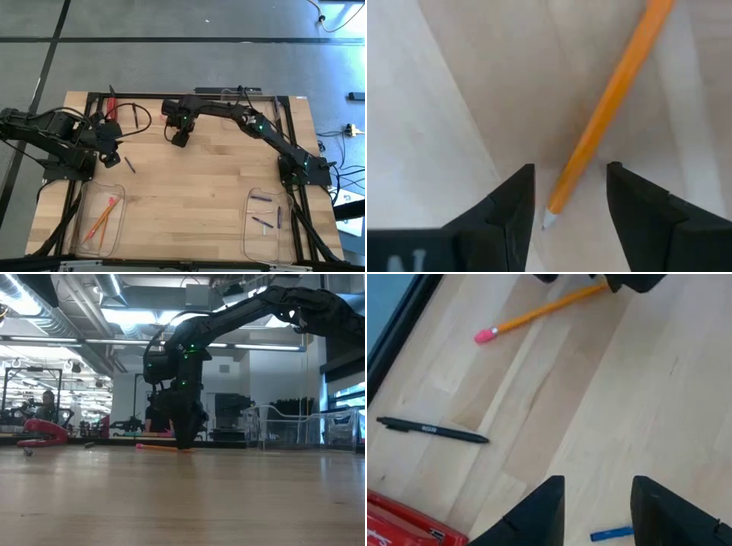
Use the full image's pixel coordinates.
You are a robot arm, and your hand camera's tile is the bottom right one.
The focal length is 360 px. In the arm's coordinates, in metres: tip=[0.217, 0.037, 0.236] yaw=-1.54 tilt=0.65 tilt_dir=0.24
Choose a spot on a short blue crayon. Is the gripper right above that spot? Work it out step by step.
Short blue crayon: pixel (610, 533)
Spot straight below the gripper: (620, 523)
Offset right in the image ≈ -0.009 m
Offset up in the image ≈ -0.009 m
Image right, in the arm's axes = (cos(yaw), sin(yaw)) = (cos(-1.54), sin(-1.54)) = (0.031, -1.000)
Image up, in the arm's axes = (-sin(yaw), cos(yaw)) = (1.000, 0.031)
Move = offset right × image right + offset up × image up = -0.009 × (0.031, -1.000) + (-0.009) × (1.000, 0.031) = (-0.009, 0.009) m
Goal = tip + move = (0.217, 0.037) + (-0.009, 0.009) = (0.208, 0.046) m
Distance to move = √((-0.009)² + 0.009²) = 0.013 m
Lined up (within 0.02 m)? 0.013 < 0.02, so yes
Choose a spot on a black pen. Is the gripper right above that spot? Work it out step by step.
Black pen: pixel (432, 430)
Spot straight below the gripper: (620, 523)
Offset right in the image ≈ -0.207 m
Offset up in the image ≈ 0.105 m
Image right, in the arm's axes = (cos(yaw), sin(yaw)) = (cos(-1.54), sin(-1.54)) = (0.031, -1.000)
Image up, in the arm's axes = (-sin(yaw), cos(yaw)) = (1.000, 0.031)
Move = offset right × image right + offset up × image up = -0.207 × (0.031, -1.000) + 0.105 × (1.000, 0.031) = (0.099, 0.210) m
Goal = tip + move = (0.217, 0.037) + (0.099, 0.210) = (0.316, 0.247) m
Distance to move = √(0.099² + 0.210²) = 0.232 m
Lined up (within 0.02 m)? 0.232 ≥ 0.02, so no
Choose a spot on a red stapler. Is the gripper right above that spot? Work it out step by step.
Red stapler: pixel (372, 528)
Spot straight below the gripper: (620, 523)
Offset right in the image ≈ -0.231 m
Offset up in the image ≈ -0.004 m
Image right, in the arm's axes = (cos(yaw), sin(yaw)) = (cos(-1.54), sin(-1.54)) = (0.031, -1.000)
Image up, in the arm's axes = (-sin(yaw), cos(yaw)) = (1.000, 0.031)
Move = offset right × image right + offset up × image up = -0.231 × (0.031, -1.000) + (-0.004) × (1.000, 0.031) = (-0.011, 0.231) m
Goal = tip + move = (0.217, 0.037) + (-0.011, 0.231) = (0.206, 0.268) m
Distance to move = √((-0.011)² + 0.231²) = 0.231 m
Lined up (within 0.02 m)? 0.231 ≥ 0.02, so no
